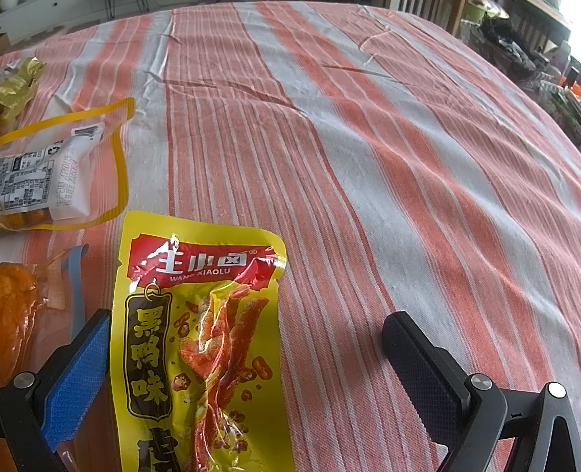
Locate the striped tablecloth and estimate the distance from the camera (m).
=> 406,152, 0.18 m
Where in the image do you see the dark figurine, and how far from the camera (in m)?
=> dark figurine not found
